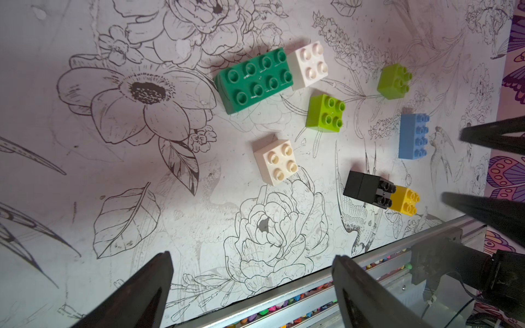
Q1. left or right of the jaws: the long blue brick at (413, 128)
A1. right

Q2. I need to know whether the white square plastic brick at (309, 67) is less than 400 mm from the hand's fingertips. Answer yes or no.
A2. Yes.

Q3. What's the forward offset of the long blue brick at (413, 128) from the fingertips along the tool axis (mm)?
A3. 200

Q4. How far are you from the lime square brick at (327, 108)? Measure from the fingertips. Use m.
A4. 0.157

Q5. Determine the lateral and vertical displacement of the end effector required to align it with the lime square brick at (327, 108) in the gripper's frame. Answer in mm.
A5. 74 to the right; 48 up

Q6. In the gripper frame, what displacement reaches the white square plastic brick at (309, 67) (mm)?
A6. 51 to the right; 83 up; 130 forward

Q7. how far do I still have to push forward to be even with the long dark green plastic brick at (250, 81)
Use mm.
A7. 99

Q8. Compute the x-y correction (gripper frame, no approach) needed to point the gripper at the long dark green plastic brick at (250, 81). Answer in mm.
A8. 3 to the left; 75 up

